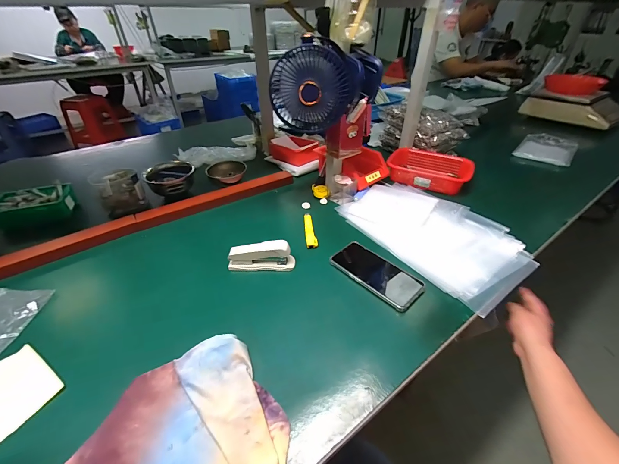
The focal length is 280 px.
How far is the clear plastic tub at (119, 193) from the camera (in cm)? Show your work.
Edges: (111, 170), (127, 215)
Physical size across the view ≈ 11.9 cm
Size in pixels = sqrt((127 - 111)^2 + (215 - 170)^2) = 48 px
Distance = focal length * physical size / size in pixels = 280 * 11.9 / 48 = 69.4 cm
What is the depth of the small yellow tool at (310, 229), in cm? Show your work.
Edges: (308, 214), (312, 248)
Physical size across the view ≈ 7.8 cm
Size in pixels = sqrt((312 - 308)^2 + (248 - 214)^2) = 34 px
Distance = focal length * physical size / size in pixels = 280 * 7.8 / 34 = 64.2 cm
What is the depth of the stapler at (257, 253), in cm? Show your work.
Edges: (227, 257), (294, 258)
Physical size across the view ≈ 12.8 cm
Size in pixels = sqrt((294 - 227)^2 + (258 - 257)^2) = 67 px
Distance = focal length * physical size / size in pixels = 280 * 12.8 / 67 = 53.5 cm
